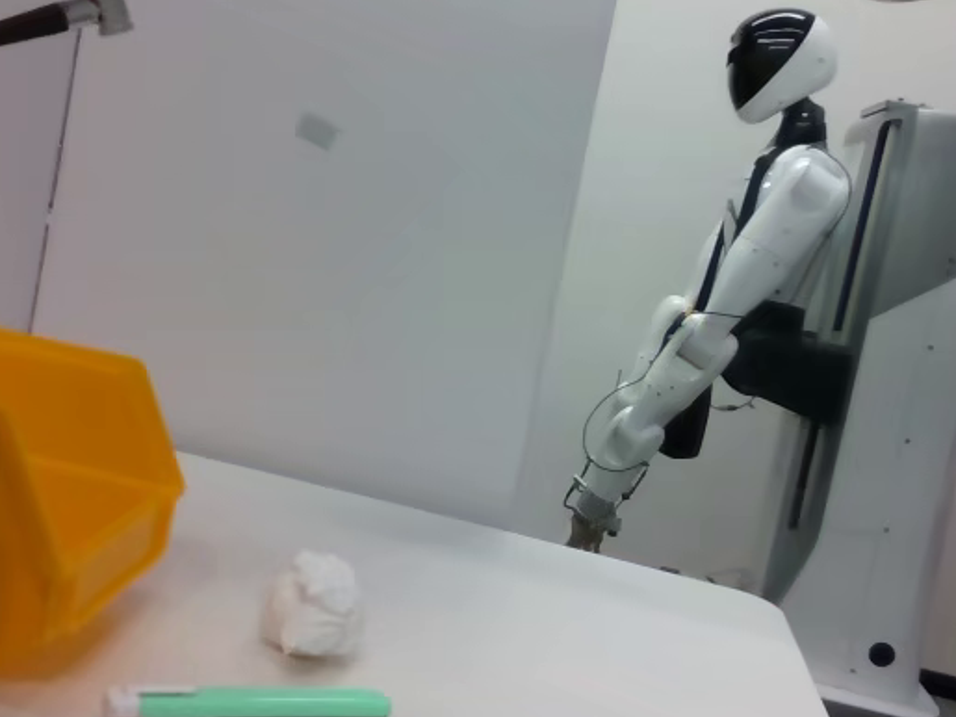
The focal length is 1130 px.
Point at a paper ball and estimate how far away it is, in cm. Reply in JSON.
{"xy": [314, 608], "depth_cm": 53.9}
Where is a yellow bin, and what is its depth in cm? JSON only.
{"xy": [19, 483], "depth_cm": 43.4}
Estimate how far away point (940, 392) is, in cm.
181.5
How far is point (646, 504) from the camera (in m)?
2.23
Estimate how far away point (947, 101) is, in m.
2.27
